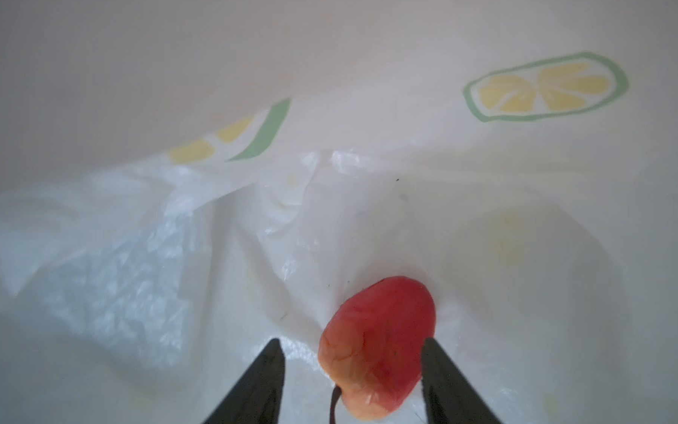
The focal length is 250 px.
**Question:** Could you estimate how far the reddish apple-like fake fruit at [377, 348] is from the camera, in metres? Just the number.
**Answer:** 0.132

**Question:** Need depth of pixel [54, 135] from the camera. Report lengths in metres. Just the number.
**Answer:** 0.251

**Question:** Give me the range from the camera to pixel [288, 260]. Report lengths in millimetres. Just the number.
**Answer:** 185

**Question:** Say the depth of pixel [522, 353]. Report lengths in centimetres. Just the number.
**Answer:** 14.9

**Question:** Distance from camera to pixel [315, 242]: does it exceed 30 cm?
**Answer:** no

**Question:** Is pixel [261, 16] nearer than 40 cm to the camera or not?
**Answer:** yes

